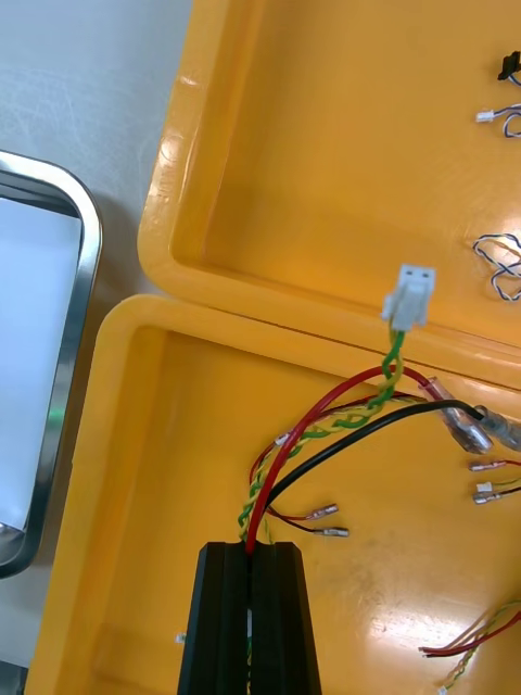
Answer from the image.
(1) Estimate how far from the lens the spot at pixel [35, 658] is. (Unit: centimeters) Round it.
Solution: 23 cm.
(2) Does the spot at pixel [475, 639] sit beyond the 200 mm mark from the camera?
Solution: Yes.
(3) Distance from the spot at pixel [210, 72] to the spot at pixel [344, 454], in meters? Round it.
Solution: 0.22 m.
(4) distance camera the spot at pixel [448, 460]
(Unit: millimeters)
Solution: 273 mm.
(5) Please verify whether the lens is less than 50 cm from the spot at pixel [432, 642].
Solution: Yes.
